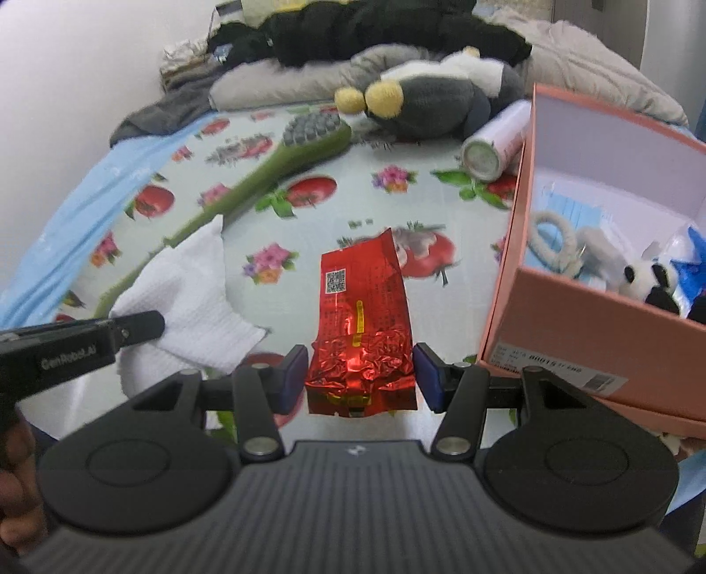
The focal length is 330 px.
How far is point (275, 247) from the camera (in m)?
0.341
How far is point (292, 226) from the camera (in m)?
0.361
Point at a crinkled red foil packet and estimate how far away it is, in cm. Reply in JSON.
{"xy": [361, 371], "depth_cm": 14.2}
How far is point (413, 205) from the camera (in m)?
0.361
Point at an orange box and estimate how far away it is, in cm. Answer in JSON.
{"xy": [616, 156], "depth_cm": 31.0}
